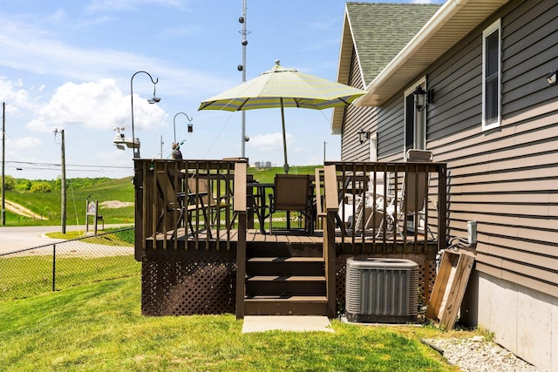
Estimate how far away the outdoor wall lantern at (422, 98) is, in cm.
799.6
